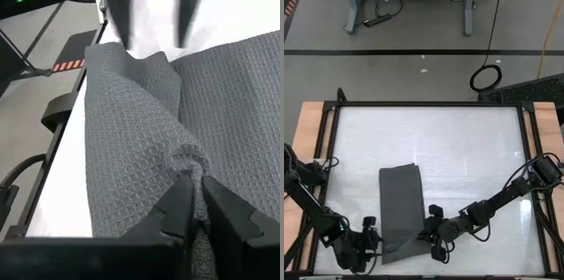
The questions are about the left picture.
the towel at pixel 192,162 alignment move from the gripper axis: 0.2cm to the left / 0.7cm up.
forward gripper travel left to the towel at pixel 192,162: 0.7cm.
